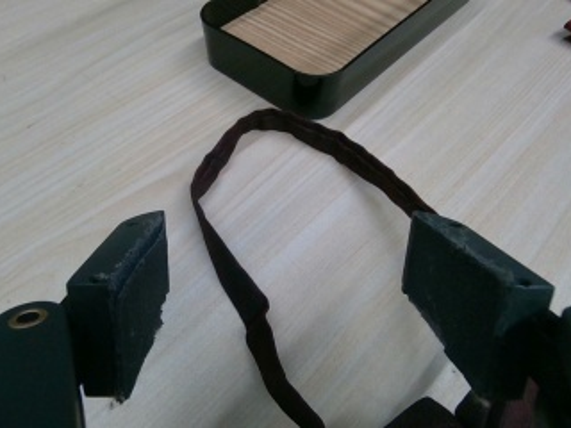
**Question:** Is point (0, 339) more remote from the camera than point (339, 277)? Write 1 for yes and 0 for no.
**Answer:** 0

**Question:** how far away is the strap seen at (250, 295) from the camera in this shot
If it isn't there, say can't see it.
**Answer:** 160 mm

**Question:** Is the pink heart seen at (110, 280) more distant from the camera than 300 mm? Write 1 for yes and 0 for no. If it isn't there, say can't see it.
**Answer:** can't see it

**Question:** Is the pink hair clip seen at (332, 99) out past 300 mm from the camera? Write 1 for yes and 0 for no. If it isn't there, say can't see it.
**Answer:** can't see it

